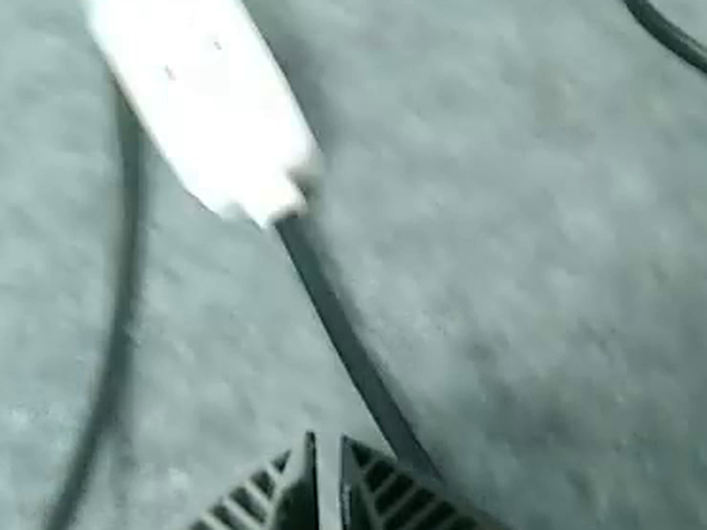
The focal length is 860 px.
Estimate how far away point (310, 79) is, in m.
0.21
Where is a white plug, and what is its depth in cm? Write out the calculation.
Location: (203, 81)
Edge pixels: (121, 86), (247, 15)
Span in pixels = sqrt((247 - 121)^2 + (86 - 15)^2) = 145 px
Physical span: about 3.1 cm
Distance from the camera = focal length * physical span / span in pixels = 860 * 3.1 / 145 = 18.4 cm
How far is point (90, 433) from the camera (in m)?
0.18
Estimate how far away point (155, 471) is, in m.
0.18
